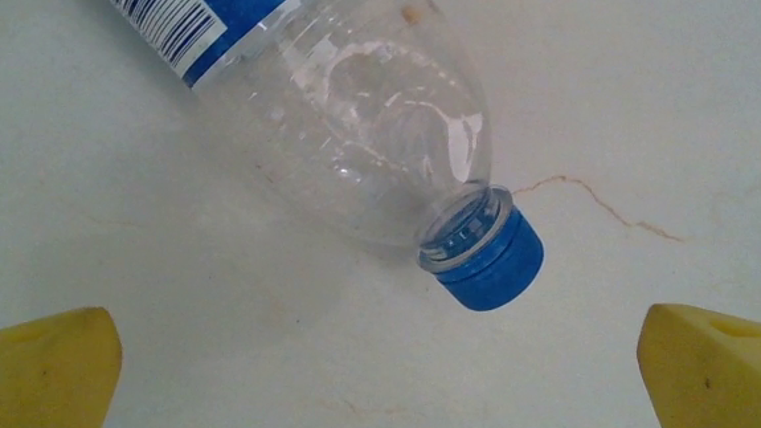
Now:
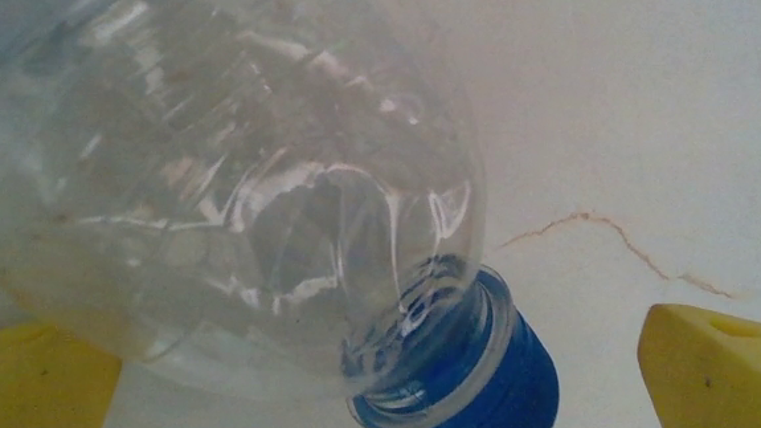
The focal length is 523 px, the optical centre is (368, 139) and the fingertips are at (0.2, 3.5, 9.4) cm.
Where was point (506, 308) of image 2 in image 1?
[508, 202]
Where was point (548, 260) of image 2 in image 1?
[538, 206]
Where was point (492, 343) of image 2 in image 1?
[498, 218]
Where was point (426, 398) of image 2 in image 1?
[461, 251]
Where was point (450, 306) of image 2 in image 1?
[473, 198]
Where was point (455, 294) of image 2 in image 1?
[477, 192]
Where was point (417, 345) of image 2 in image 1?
[452, 219]
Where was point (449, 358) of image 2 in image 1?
[472, 228]
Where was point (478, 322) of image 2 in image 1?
[491, 208]
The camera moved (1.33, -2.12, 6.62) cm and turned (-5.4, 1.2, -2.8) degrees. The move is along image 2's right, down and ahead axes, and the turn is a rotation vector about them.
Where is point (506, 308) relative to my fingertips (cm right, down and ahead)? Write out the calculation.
Match in image 1: (508, 202)
Lens distortion: small
Without the rotation = (508, 202) rotated by (5.4, -1.2, 2.8) degrees = (493, 159)
Shift in y = 159 - 308 = -149 px
Pixels from centre = 159 - 139 = 20 px
Depth = (focal length * move down - pixels from centre * move ahead) / shift = (523 * (-2.12) - 20 * 6.62) / (-149) = (-1108.76 - 132.4) / (-149) = -1241.16 / (-149) = 8.3 cm
Right of the camera = (x - centre x) * depth / focal length = (506 - 368) * 8.3 / 523 = 2.2 cm
Down from the camera = (y - centre y) * depth / focal length = (308 - 139) * 8.3 / 523 = 2.7 cm
From the fingertips = (right, down, depth) - fingertips = (2.2, 2.7, 8.3) - (0.2, 3.5, 9.4) = (2.0, -0.8, -1.1) cm
Would closing now pinch that exact spot? maybe
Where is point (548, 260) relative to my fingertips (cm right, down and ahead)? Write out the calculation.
Match in image 1: (538, 206)
Lens distortion: small
Without the rotation = (538, 206) rotated by (5.4, -1.2, 2.8) degrees = (522, 164)
Shift in y = 164 - 260 = -96 px
Pixels from centre = 164 - 139 = 25 px
Depth = (focal length * move down - pixels from centre * move ahead) / shift = (523 * (-2.12) - 25 * 6.62) / (-96) = (-1108.76 - 165.5) / (-96) = -1274.26 / (-96) = 13.3 cm
Right of the camera = (x - centre x) * depth / focal length = (548 - 368) * 13.3 / 523 = 4.6 cm
Down from the camera = (y - centre y) * depth / focal length = (260 - 139) * 13.3 / 523 = 3.1 cm
From the fingertips = (right, down, depth) - fingertips = (4.6, 3.1, 13.3) - (0.2, 3.5, 9.4) = (4.4, -0.4, 3.9) cm
Would closing now pinch that exact spot? no
